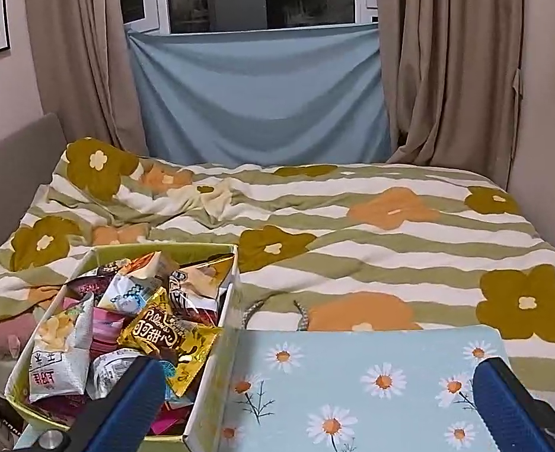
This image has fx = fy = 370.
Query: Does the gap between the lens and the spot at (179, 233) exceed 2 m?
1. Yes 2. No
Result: 2. No
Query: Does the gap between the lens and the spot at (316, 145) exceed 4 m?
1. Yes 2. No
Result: 2. No
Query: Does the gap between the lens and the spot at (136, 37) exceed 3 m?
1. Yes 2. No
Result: 2. No
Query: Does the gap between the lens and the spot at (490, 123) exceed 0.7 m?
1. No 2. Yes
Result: 2. Yes
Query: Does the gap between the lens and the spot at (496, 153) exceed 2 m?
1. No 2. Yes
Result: 1. No
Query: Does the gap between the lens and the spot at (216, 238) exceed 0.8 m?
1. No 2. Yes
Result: 2. Yes
